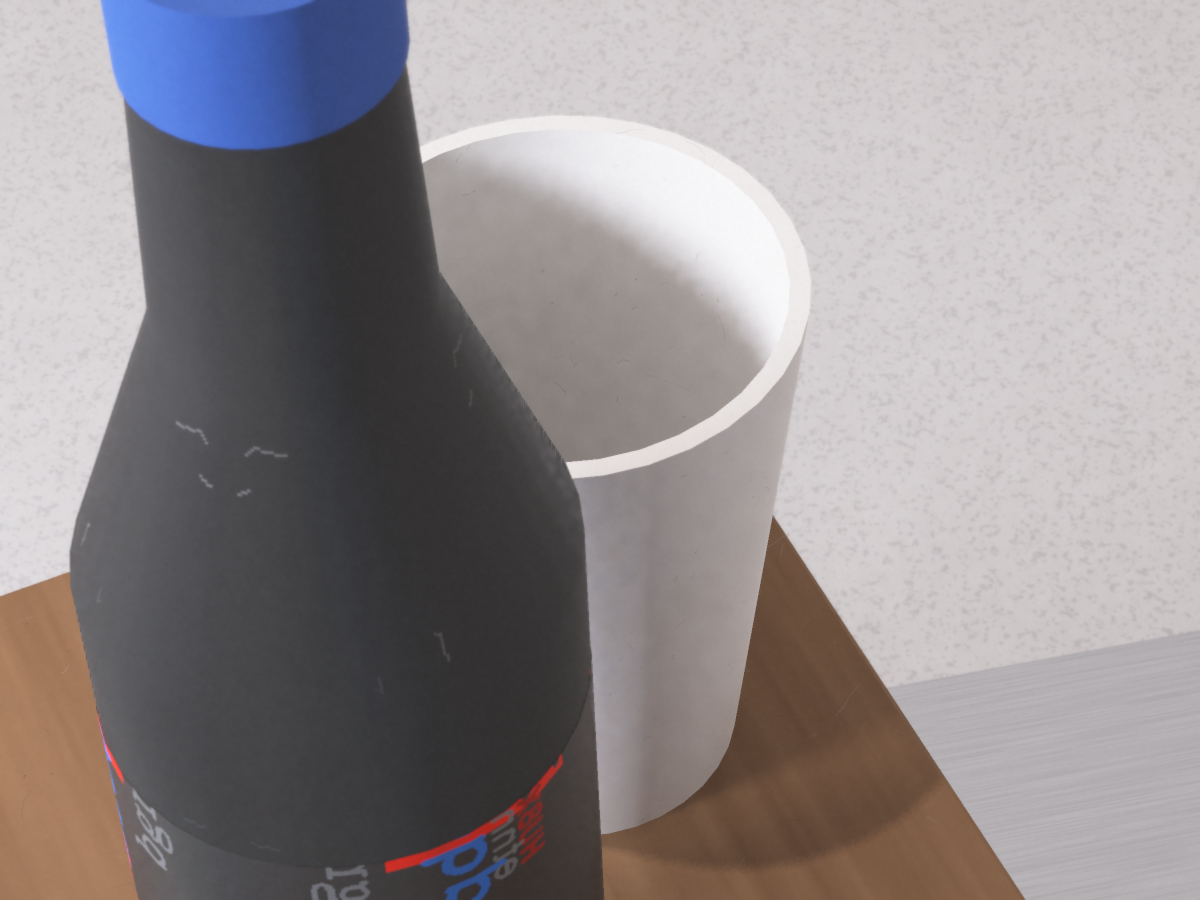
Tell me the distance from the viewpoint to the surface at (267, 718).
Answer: 395 mm
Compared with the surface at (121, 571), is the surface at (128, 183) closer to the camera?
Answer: no
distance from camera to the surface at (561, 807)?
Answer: 430 mm
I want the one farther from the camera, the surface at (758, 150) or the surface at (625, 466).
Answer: the surface at (758, 150)
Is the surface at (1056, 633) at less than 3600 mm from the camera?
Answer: yes
